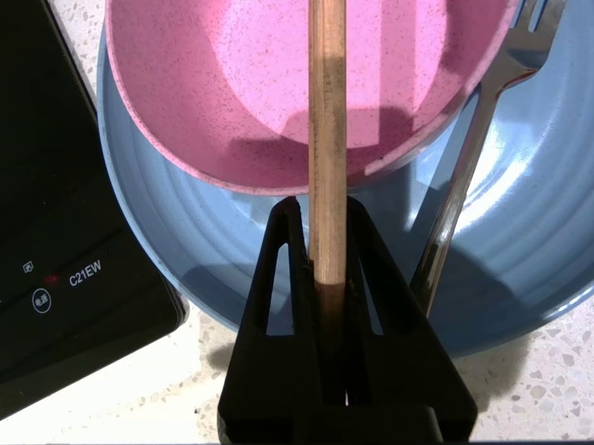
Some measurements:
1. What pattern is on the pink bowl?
Speckled
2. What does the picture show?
A black gripper holds a wooden stick over a pink bowl and a fork in a larger blue dish, beside a black device on a speckled counter.
3. Which is the more faraway one, point x=491, y=279 or the pink bowl at x=257, y=80?
The pink bowl at x=257, y=80.
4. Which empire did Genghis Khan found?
The Mongol Empire
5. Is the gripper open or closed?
Closed on a wooden stick
